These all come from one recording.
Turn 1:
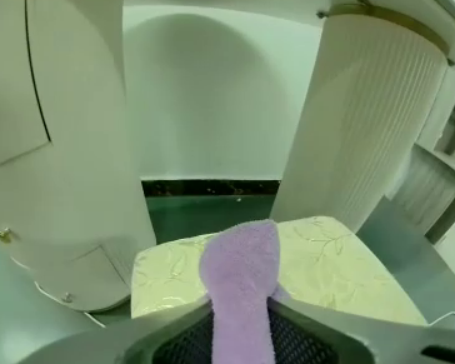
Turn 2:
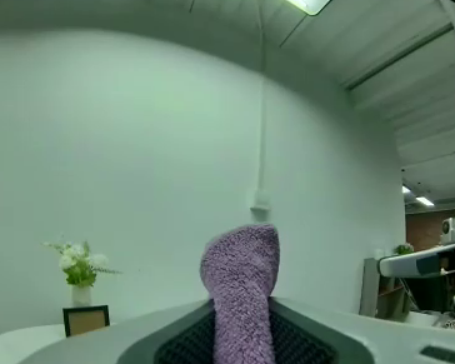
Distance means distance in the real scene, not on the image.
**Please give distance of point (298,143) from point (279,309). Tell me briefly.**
Straight-line distance, point (298,143) to point (279,309): 45.6 in.

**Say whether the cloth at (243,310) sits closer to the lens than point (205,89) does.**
Yes.

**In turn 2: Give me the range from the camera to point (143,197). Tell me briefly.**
The image puts point (143,197) at a depth of 28.9 in.

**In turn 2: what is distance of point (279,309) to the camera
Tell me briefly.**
The z-distance from the camera to point (279,309) is 3.0 in.

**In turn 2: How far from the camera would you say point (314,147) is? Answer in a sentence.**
The distance from the camera to point (314,147) comes out to 46.0 in.

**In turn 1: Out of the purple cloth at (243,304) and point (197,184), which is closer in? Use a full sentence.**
Looking at the purple cloth at (243,304) and point (197,184), what sits nearer the lens is the purple cloth at (243,304).

